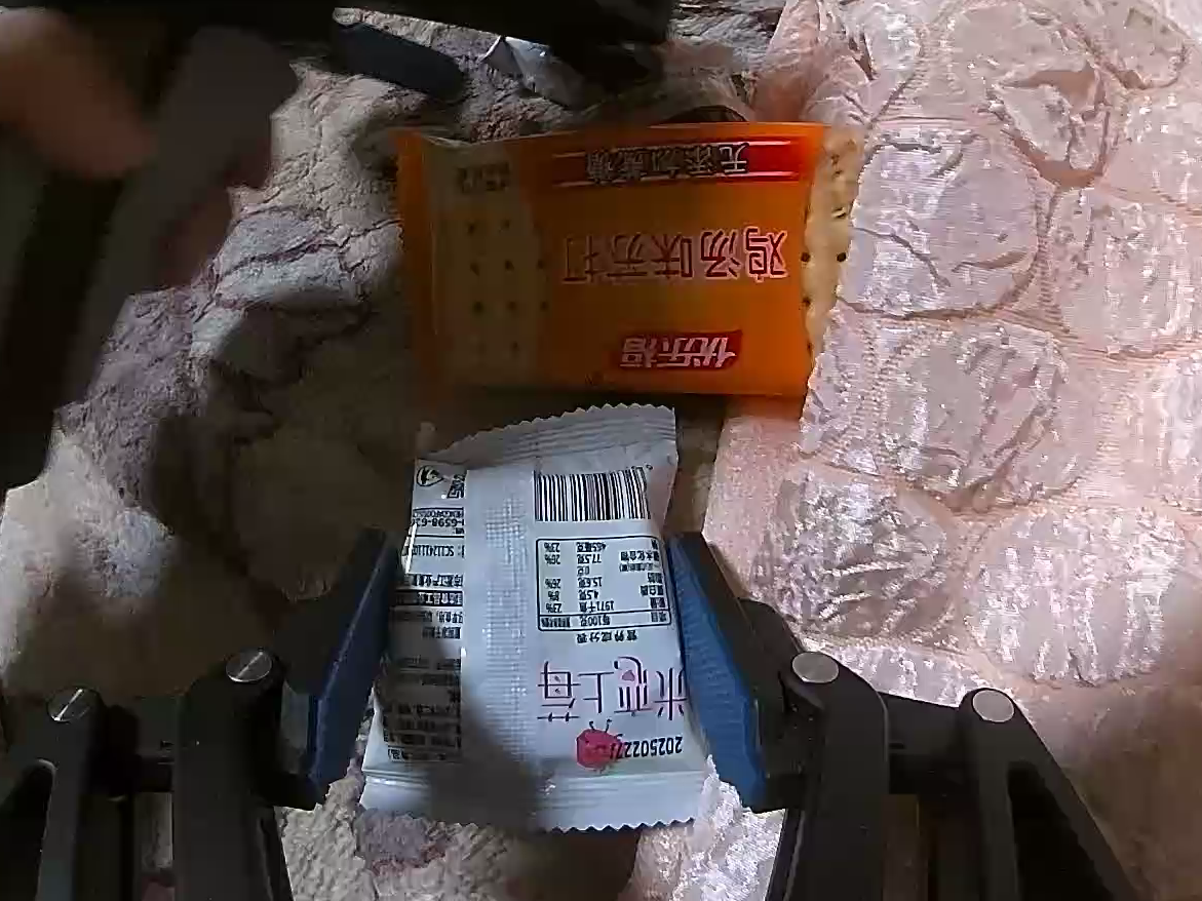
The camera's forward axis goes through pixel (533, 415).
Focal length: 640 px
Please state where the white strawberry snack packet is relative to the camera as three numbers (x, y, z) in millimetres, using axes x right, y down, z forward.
(1, 40, 101)
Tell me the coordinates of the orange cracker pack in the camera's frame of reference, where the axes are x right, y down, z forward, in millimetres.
(18, -28, 126)
